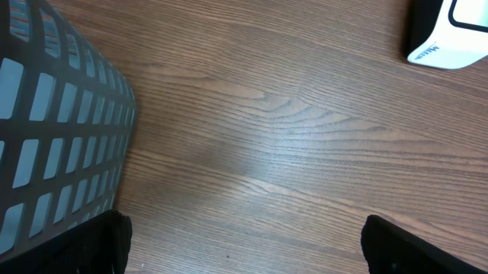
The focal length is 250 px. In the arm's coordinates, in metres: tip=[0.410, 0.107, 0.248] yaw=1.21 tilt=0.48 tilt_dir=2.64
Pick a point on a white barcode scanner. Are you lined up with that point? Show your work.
White barcode scanner: pixel (450, 23)
Spot straight below the gripper: (230, 165)
Offset right in the picture ≈ 0.262 m
Offset up in the picture ≈ 0.178 m
Picture right, in the arm's axes = (cos(yaw), sin(yaw)) = (cos(1.21), sin(1.21)) = (0.353, 0.936)
Picture up, in the arm's axes = (-sin(yaw), cos(yaw)) = (-0.936, 0.353)
Move = offset right * picture right + offset up * picture up = 0.262 * (0.353, 0.936) + 0.178 * (-0.936, 0.353) = (-0.074, 0.308) m
Goal = tip + move = (0.410, 0.107) + (-0.074, 0.308) = (0.336, 0.415) m
Length of the move = sqrt((-0.074)^2 + 0.308^2) = 0.317 m
Lined up (within 0.02 m)? 0.317 >= 0.02, so no
